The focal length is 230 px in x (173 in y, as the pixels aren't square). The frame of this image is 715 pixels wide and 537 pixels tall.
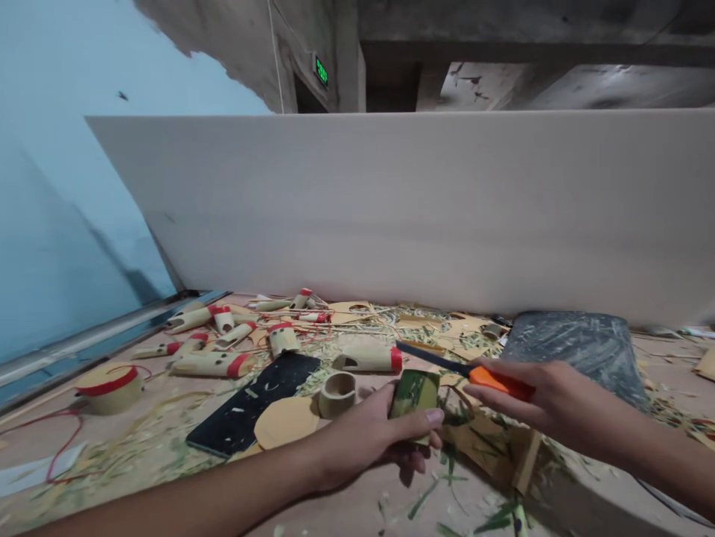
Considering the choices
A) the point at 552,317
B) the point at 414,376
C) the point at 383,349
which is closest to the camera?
the point at 414,376

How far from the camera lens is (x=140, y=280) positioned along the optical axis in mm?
822

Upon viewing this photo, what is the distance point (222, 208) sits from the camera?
2.039 ft

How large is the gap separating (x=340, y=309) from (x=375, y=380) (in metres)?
0.223

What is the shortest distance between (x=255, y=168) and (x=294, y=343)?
553mm

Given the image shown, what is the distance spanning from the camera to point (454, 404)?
29.3 cm

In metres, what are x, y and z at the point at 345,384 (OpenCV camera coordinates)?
(-0.013, 0.210, 0.321)

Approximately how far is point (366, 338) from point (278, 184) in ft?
1.802

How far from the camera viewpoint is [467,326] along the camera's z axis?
1.455 feet

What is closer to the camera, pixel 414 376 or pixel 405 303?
pixel 414 376

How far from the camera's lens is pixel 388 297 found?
2.082 feet

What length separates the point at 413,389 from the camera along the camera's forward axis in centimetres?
25.1

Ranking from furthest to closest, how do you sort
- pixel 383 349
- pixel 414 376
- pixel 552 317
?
1. pixel 552 317
2. pixel 383 349
3. pixel 414 376

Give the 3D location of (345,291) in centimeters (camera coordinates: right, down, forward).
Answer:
(-2.8, 8.6, 66.8)

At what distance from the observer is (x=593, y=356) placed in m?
0.303

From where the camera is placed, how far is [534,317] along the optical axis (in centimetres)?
44.3

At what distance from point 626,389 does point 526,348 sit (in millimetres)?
128

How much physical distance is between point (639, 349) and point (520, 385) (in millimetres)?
433

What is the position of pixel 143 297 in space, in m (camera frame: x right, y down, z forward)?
(-0.641, 0.116, 0.827)

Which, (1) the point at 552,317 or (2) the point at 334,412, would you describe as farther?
(1) the point at 552,317

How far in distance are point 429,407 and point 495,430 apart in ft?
0.338

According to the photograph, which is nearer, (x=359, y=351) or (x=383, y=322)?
(x=359, y=351)

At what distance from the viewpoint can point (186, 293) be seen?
72.2 centimetres
